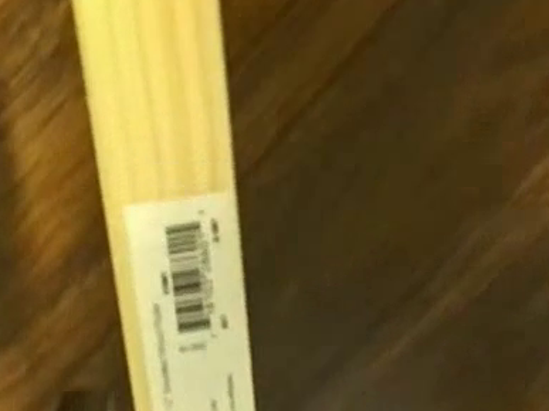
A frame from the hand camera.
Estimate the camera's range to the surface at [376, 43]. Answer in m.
0.244 meters
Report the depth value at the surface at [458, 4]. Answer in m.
0.245 meters
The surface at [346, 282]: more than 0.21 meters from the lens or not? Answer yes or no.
Yes
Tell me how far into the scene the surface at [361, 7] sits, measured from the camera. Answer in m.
0.239 meters
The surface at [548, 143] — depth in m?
0.264 meters
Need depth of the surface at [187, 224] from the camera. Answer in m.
0.244 meters
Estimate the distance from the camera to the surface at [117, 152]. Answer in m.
0.233 meters
